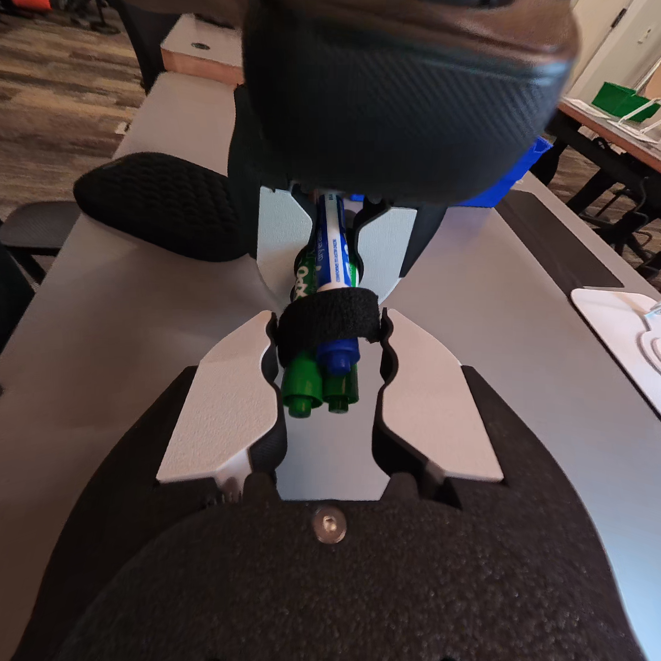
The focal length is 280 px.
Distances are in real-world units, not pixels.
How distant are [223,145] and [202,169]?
0.383 feet

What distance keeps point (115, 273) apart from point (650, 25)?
5885mm

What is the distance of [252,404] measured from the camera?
0.08 meters

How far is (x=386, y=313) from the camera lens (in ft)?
0.40

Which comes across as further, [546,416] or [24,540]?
[546,416]

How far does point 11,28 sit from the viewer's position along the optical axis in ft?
7.59

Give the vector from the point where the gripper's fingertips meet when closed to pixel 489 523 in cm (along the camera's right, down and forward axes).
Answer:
(3.1, 4.5, -9.1)

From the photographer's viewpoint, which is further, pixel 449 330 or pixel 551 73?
pixel 449 330

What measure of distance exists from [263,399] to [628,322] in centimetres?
48.2

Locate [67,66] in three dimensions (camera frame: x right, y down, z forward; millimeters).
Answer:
(-2004, -2012, 2115)

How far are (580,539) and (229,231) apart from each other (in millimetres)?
298

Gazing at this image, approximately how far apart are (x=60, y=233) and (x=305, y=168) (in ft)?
1.53

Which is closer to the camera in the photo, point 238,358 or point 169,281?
point 238,358

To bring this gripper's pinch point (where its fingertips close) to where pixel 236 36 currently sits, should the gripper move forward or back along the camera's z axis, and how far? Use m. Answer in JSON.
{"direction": "forward", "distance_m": 0.513}

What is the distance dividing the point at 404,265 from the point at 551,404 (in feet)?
0.72

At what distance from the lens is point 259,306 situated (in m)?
0.25

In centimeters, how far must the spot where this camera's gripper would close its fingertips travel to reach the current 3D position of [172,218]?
21.6

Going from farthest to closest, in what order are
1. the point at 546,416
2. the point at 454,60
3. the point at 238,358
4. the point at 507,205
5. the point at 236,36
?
the point at 236,36 → the point at 507,205 → the point at 546,416 → the point at 238,358 → the point at 454,60

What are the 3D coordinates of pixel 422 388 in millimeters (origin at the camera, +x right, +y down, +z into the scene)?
(28, 18, 83)

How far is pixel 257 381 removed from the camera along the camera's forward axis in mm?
86

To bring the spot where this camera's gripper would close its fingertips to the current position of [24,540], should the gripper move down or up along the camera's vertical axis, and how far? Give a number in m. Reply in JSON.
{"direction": "down", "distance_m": 0.113}

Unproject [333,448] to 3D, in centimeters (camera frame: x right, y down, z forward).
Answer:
(0.2, 8.2, 19.4)

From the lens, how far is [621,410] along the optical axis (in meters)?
0.27

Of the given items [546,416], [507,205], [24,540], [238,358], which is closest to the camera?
[238,358]

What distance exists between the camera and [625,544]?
19.8 centimetres

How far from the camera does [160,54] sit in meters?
0.74

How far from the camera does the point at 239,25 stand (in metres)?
0.15
